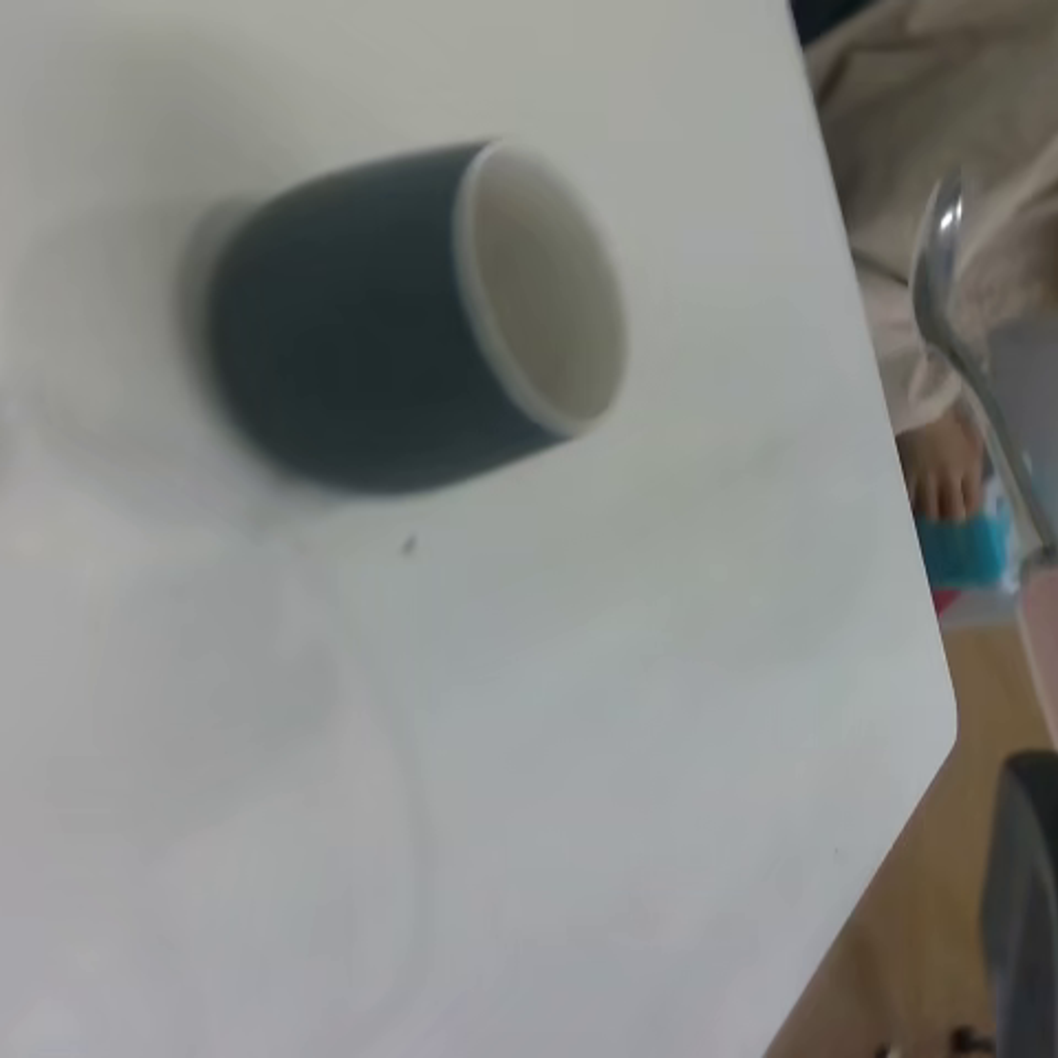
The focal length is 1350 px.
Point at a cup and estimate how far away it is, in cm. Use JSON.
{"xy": [415, 314], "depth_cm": 32.8}
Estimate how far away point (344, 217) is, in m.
0.34
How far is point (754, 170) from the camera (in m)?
0.74
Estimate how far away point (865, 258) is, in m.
1.13
